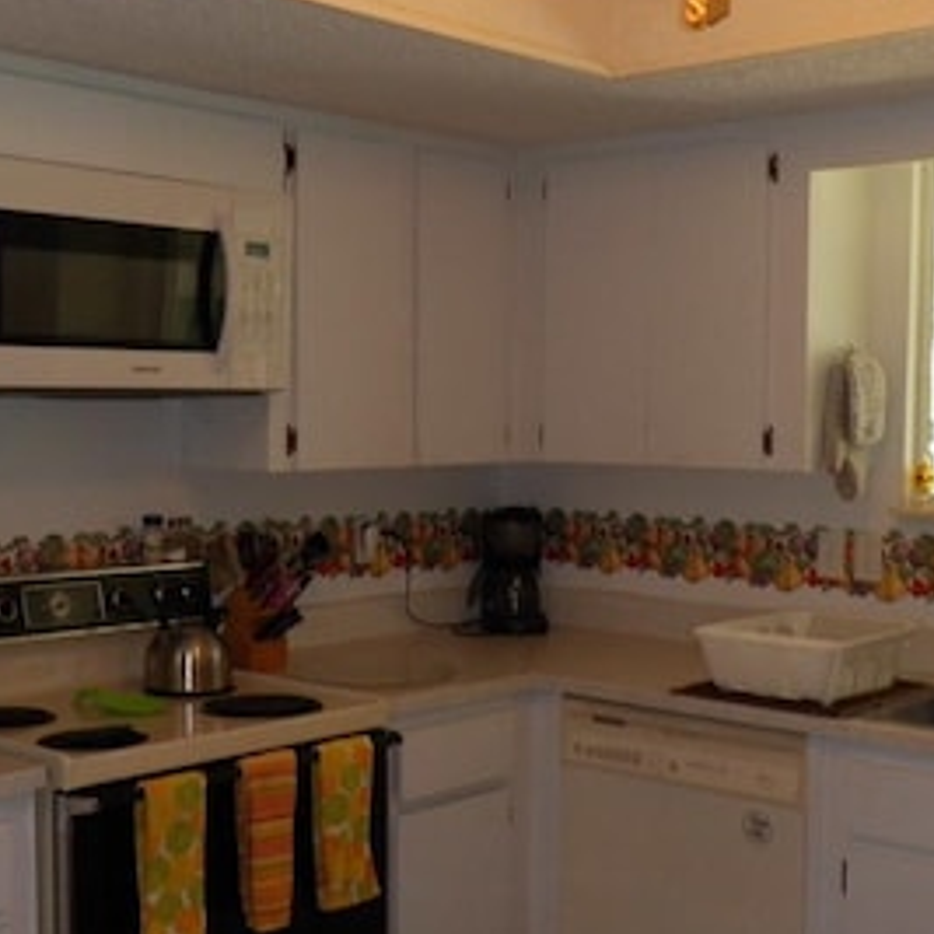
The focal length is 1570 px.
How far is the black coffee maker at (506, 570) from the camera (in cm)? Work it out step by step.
Edges: (506, 505), (507, 636)
Real size: about 33.9 cm
Apparent size = sqrt((507 - 506)^2 + (636 - 505)^2) = 131 px
Distance from the camera = focal length * real size / apparent size = 1570 * 33.9 / 131 = 406.3 cm
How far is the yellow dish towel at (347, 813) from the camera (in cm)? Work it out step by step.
Edges: (340, 738), (348, 910)
Real size: about 32.5 cm
Apparent size = sqrt((348 - 340)^2 + (910 - 738)^2) = 172 px
Distance from the camera = focal length * real size / apparent size = 1570 * 32.5 / 172 = 296.7 cm
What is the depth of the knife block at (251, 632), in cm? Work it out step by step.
Edges: (244, 591), (244, 672)
Real size: about 17.8 cm
Apparent size = 672 - 591 = 81 px
Distance from the camera = focal length * real size / apparent size = 1570 * 17.8 / 81 = 345.0 cm
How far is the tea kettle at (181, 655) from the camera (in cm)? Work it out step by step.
Edges: (143, 659), (227, 659)
Real size: about 17.1 cm
Apparent size = 227 - 143 = 84 px
Distance from the camera = focal length * real size / apparent size = 1570 * 17.1 / 84 = 319.6 cm
